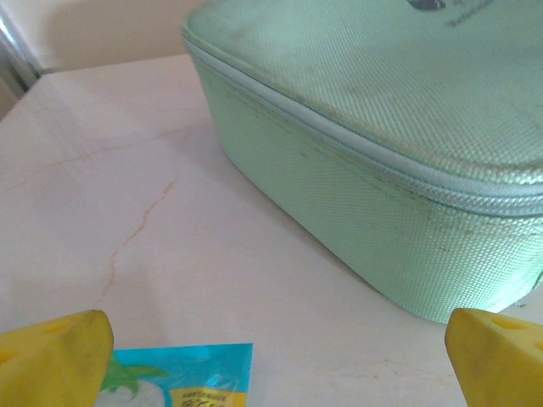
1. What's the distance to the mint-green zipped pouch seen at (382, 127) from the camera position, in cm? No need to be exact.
approximately 11 cm
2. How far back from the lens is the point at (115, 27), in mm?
approximately 404 mm
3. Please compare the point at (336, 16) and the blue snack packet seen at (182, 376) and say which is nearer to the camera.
the blue snack packet seen at (182, 376)
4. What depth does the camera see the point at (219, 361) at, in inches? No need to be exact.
approximately 5 in
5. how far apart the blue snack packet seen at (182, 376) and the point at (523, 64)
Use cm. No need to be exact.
approximately 18 cm
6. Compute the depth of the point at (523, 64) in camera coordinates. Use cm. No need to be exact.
approximately 13 cm
